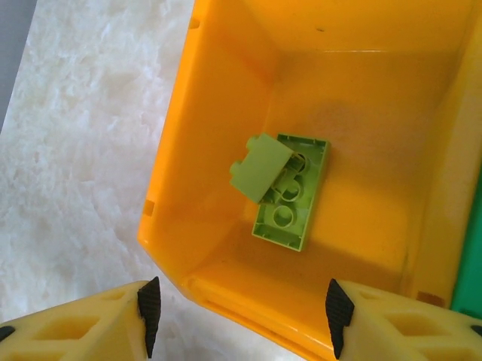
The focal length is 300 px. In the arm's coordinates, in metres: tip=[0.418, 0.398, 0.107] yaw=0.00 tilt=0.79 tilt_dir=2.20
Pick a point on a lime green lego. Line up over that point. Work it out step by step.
Lime green lego: pixel (282, 223)
Spot straight below the gripper: (322, 266)
Offset right in the picture ≈ -0.020 m
Offset up in the picture ≈ 0.024 m
Picture right, in the arm's axes = (cos(yaw), sin(yaw)) = (cos(0.00), sin(0.00)) = (1.000, 0.000)
Picture up, in the arm's axes = (-sin(yaw), cos(yaw)) = (0.000, 1.000)
Move = offset right × picture right + offset up × picture up = -0.020 × (1.000, 0.000) + 0.024 × (0.000, 1.000) = (-0.020, 0.024) m
Target = tip + move = (0.418, 0.398) + (-0.020, 0.024) = (0.398, 0.422) m
Length of the move = √((-0.020)² + 0.024²) = 0.031 m
Lined up already (within 0.02 m)? 0.031 ≥ 0.02, so no
